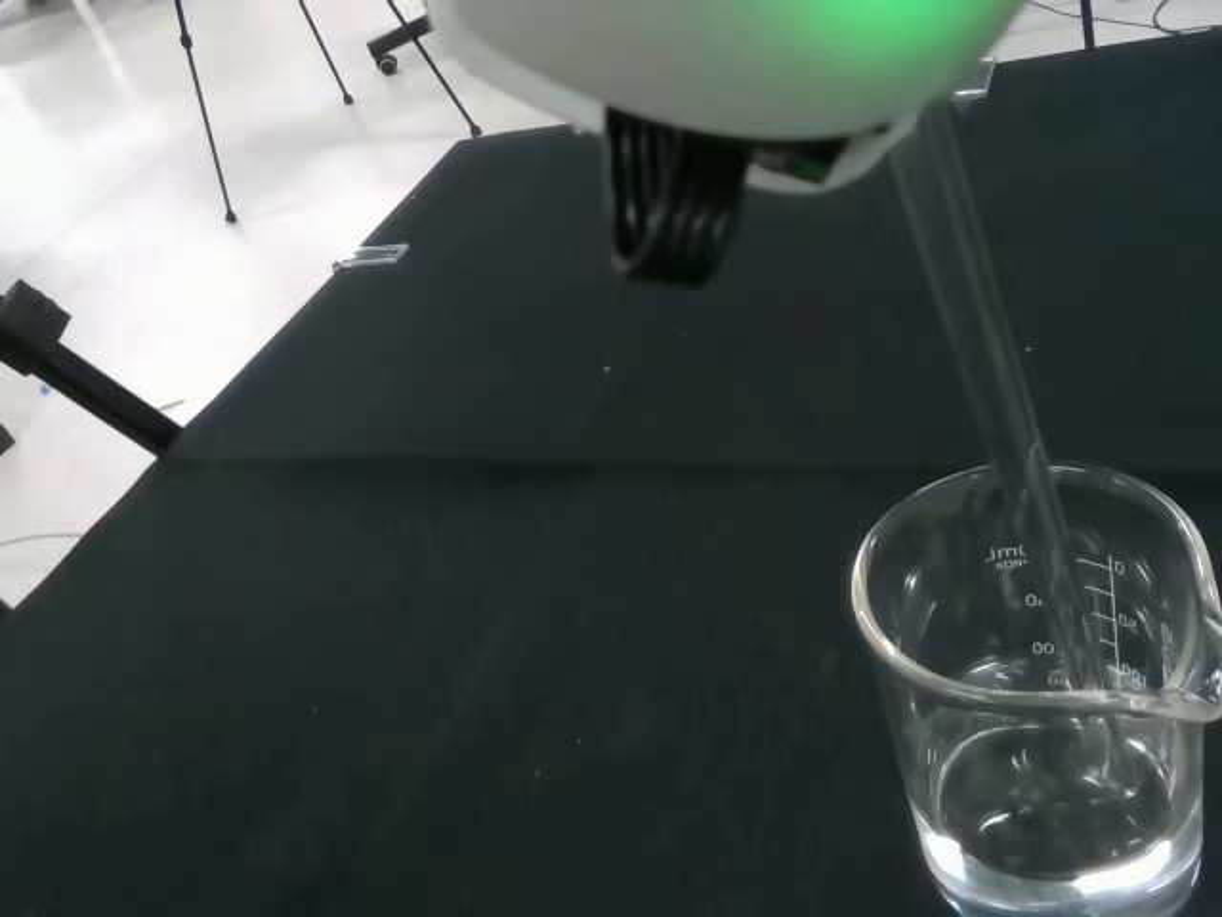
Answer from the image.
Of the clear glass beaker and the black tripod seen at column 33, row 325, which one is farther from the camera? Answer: The black tripod.
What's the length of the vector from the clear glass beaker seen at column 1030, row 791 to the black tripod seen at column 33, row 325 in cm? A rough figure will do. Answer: 50 cm.
